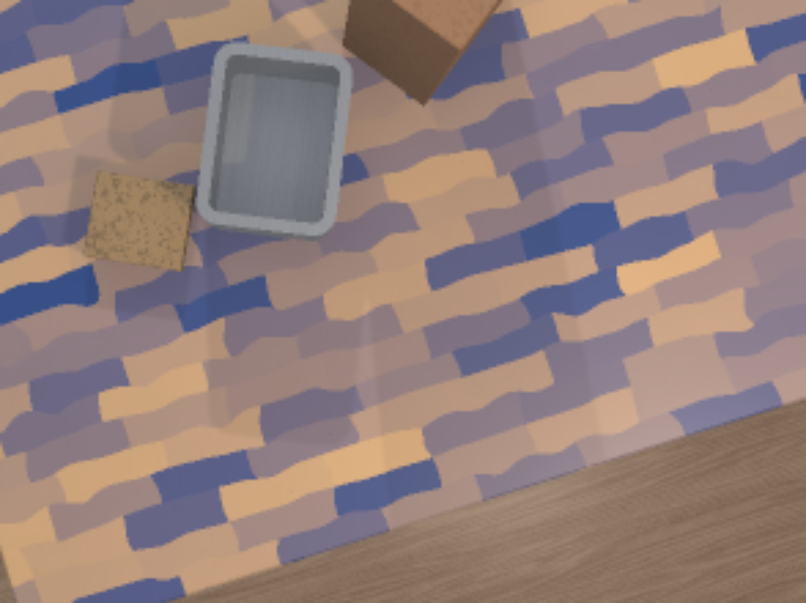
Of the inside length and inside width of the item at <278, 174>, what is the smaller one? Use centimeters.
7.5

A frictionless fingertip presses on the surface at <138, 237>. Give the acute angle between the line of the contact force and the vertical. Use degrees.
0

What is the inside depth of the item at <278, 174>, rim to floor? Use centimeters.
8.2

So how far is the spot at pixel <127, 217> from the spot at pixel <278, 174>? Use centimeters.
11.0

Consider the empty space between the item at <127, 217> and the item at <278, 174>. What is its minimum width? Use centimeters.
0.8

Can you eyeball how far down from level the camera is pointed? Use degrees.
86

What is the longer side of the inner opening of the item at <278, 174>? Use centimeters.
10.4

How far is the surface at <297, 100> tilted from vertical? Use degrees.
90

